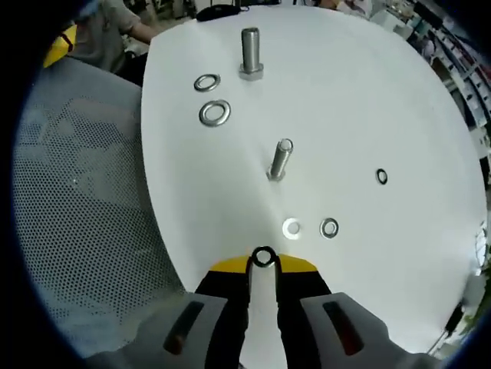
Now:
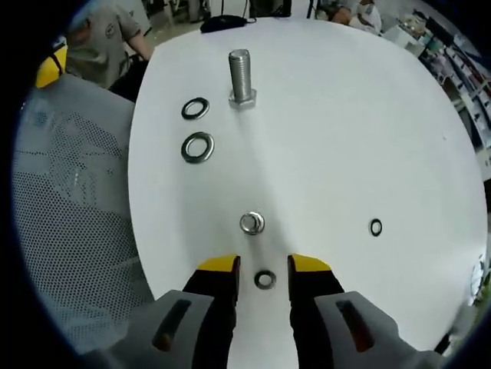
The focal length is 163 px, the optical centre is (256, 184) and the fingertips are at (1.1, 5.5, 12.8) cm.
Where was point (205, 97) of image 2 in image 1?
[215, 72]
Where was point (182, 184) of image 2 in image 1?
[202, 145]
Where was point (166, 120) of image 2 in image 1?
[179, 94]
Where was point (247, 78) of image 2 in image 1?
[256, 52]
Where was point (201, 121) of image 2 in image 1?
[214, 91]
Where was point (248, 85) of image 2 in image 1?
[257, 59]
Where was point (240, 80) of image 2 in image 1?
[251, 53]
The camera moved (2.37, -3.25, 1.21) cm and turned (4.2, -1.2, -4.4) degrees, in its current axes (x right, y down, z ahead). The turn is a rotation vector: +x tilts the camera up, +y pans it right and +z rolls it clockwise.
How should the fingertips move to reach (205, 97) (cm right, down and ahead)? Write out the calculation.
Match in image 1: (215, 72)
Lens distortion: noticeable, but triangulation still works here
Without the rotation = (215, 72) rotated by (-4.2, 1.2, 4.4) degrees = (228, 87)
Shift in x = 228 - 205 = 23 px
Pixels from centre = 228 - 256 = -28 px
Depth = (focal length * move right - pixels from centre * move ahead) / shift = (163 * 2.37 - (-28) * 1.21) / 23 = (386.31 - (-33.88)) / 23 = 420.19 / 23 = 18.3 cm
Right of the camera: about -6.7 cm
Down from the camera: about -11.3 cm
Offset = (right, down, depth) - fingertips = (-6.7, -11.3, 18.3) - (1.1, 5.5, 12.8) = (-7.8, -16.8, 5.5) cm
If I closed now, would that point be between the fingertips? no
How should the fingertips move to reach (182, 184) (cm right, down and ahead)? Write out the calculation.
Match in image 1: (202, 145)
Lens distortion: too large to triangulate
Estimated depth: about 15.0 cm
Right of the camera: about -7.4 cm
Down from the camera: about 0.0 cm
Offset = (right, down, depth) - fingertips = (-7.4, 0.0, 15.0) - (1.1, 5.5, 12.8) = (-8.5, -5.5, 2.2) cm
If I closed now, would that point be between the fingertips? no
